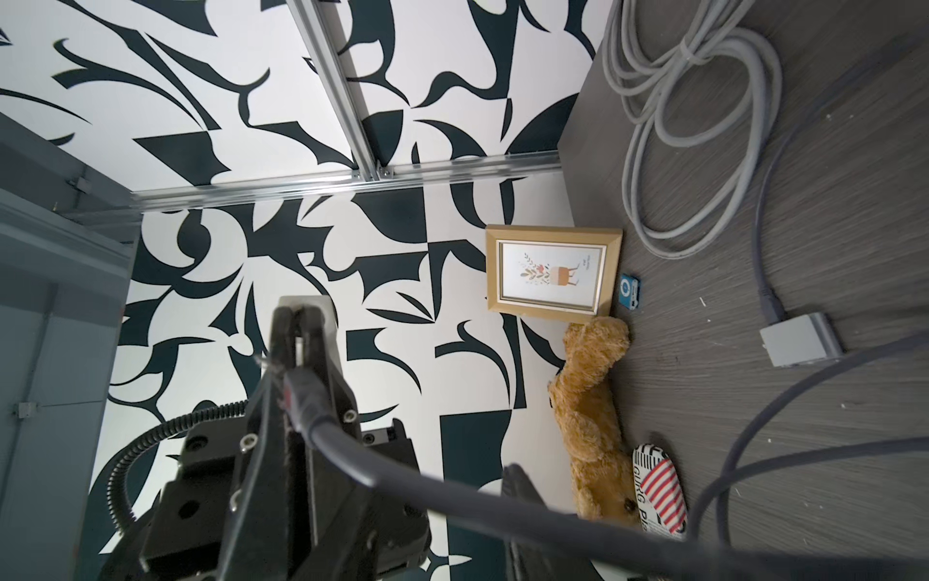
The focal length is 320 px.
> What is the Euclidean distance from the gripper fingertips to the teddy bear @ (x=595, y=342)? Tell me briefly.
Estimated at 16.2in.
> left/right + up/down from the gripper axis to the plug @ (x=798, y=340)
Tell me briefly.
Shift 9.6in to the right and 1.6in down.
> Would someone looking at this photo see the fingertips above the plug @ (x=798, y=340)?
No.
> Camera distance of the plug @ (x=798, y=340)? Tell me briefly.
The depth is 9.0in.
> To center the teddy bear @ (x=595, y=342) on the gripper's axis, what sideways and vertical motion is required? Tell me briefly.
Go 8.0in to the right and 6.7in down.
